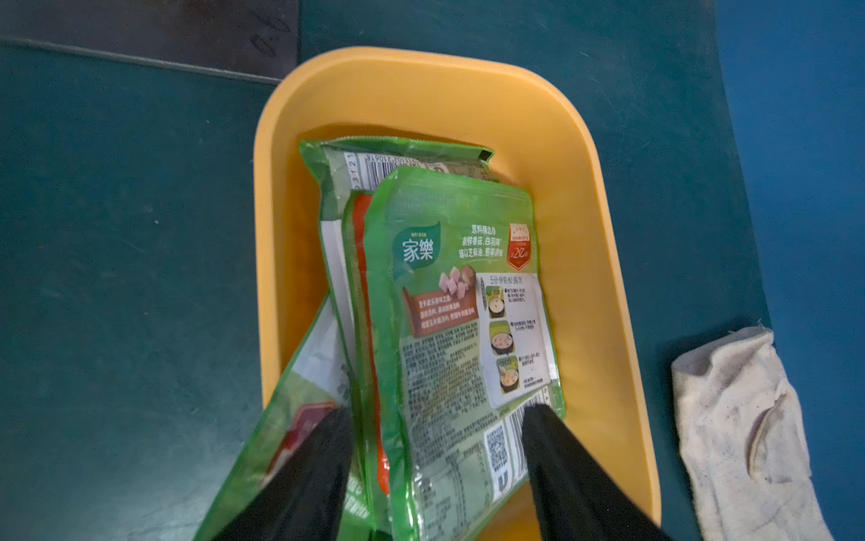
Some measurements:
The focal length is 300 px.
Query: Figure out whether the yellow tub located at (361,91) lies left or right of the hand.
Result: left
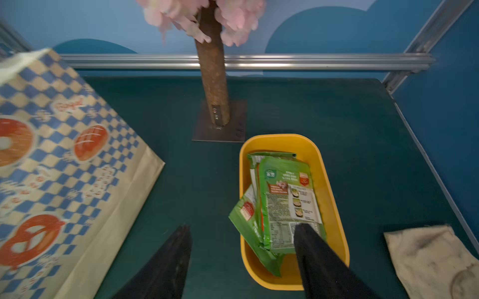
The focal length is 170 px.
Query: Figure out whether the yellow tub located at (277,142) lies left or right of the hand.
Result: right
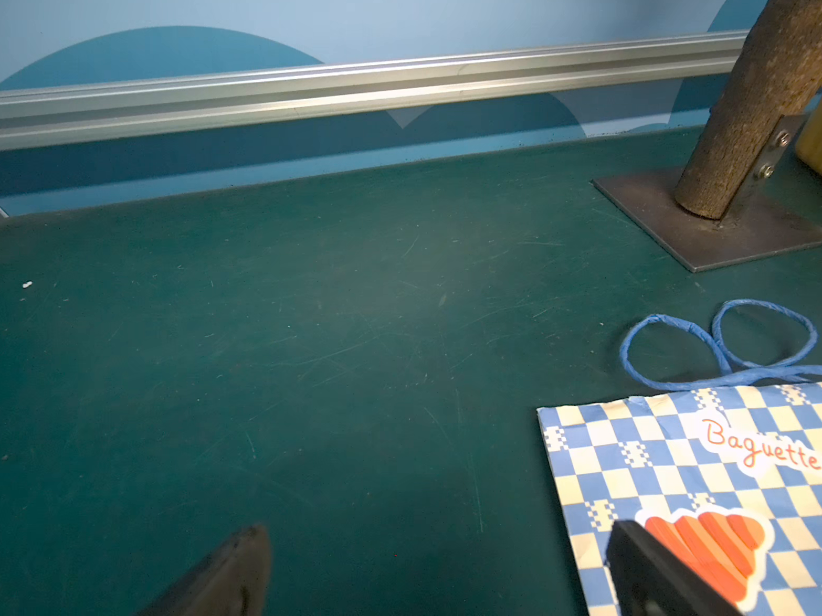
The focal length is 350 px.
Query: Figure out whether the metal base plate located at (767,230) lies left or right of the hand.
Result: right
